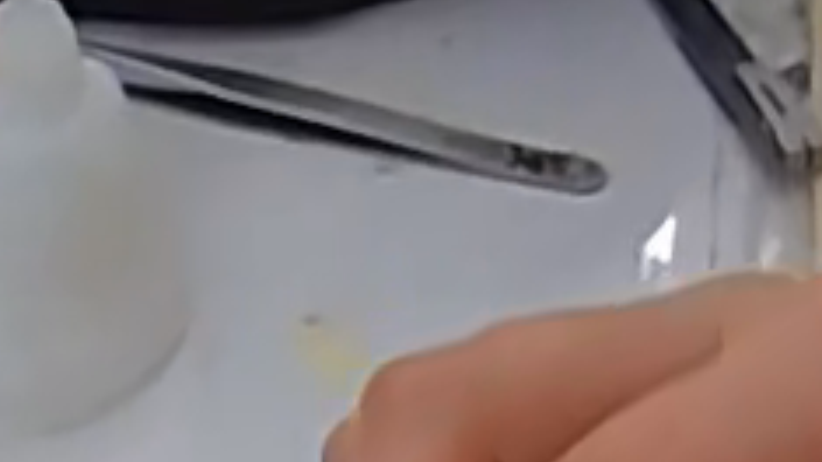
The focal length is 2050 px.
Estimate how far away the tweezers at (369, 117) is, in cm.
43.8
